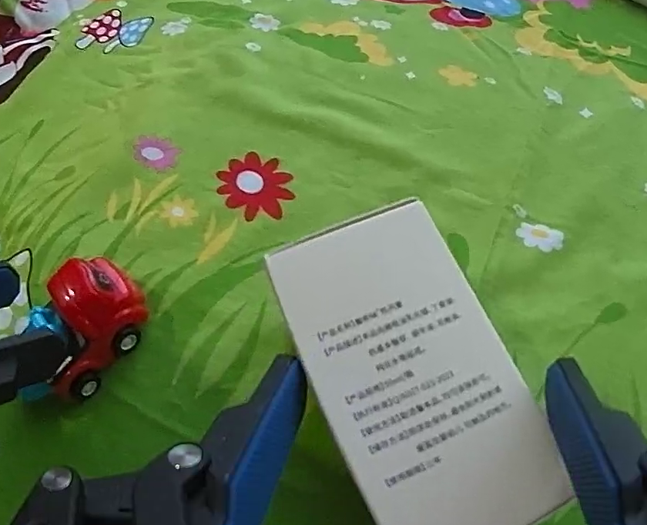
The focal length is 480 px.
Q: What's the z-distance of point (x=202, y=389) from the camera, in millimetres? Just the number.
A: 168
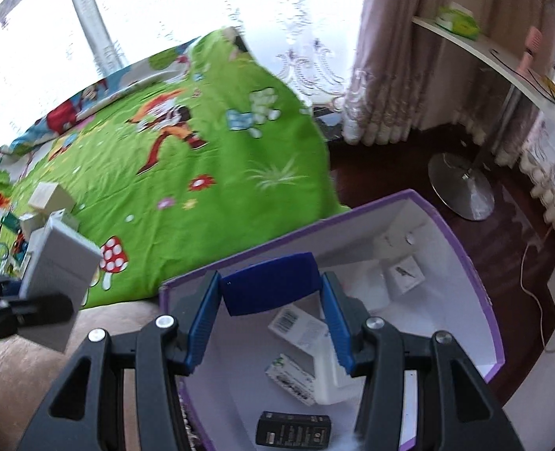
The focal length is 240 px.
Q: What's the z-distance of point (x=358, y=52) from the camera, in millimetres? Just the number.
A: 686
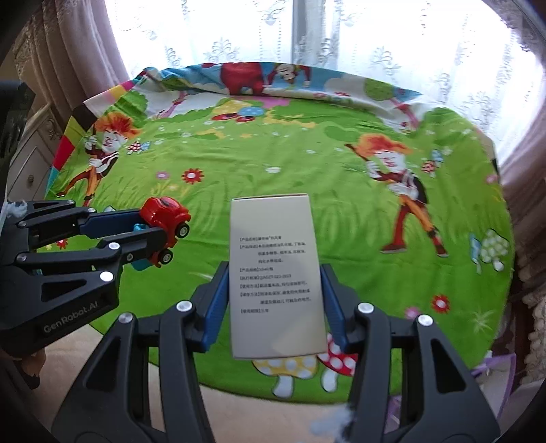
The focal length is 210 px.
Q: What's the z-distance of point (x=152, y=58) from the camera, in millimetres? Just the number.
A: 473
